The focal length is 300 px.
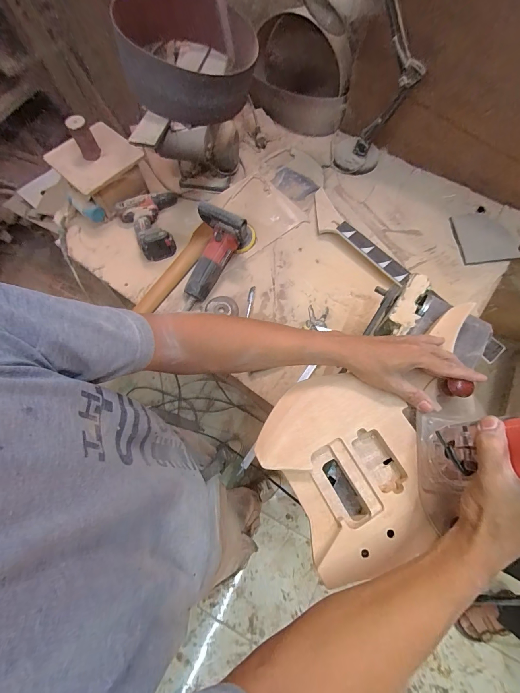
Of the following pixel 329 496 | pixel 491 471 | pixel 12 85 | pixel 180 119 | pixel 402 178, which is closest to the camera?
pixel 491 471

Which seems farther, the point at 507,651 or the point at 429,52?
the point at 507,651

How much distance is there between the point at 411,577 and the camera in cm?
28.1

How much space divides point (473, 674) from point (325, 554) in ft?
4.386

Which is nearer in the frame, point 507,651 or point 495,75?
point 495,75

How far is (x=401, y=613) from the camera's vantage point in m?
0.263

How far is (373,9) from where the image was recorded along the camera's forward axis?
0.668 meters

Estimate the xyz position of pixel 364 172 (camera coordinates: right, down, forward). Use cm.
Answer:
(32.7, -54.4, 94.9)

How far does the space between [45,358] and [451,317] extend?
506mm

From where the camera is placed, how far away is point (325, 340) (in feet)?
1.301

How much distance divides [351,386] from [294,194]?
0.732 metres

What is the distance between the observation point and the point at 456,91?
752 millimetres

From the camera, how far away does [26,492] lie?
19.8 cm

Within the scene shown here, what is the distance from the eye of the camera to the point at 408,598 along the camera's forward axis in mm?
268

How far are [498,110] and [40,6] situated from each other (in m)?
1.735

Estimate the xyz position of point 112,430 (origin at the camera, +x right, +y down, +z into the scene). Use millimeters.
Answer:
(-151, 86, 311)

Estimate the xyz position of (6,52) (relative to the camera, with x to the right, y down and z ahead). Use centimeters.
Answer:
(-105.0, -122.2, 126.0)

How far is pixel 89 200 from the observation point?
33.15 inches

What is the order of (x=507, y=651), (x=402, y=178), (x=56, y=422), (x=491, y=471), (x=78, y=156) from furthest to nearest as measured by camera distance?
(x=507, y=651) → (x=402, y=178) → (x=78, y=156) → (x=491, y=471) → (x=56, y=422)

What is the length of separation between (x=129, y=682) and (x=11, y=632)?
129 mm

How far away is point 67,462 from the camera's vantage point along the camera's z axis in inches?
9.26

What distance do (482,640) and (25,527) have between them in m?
1.545
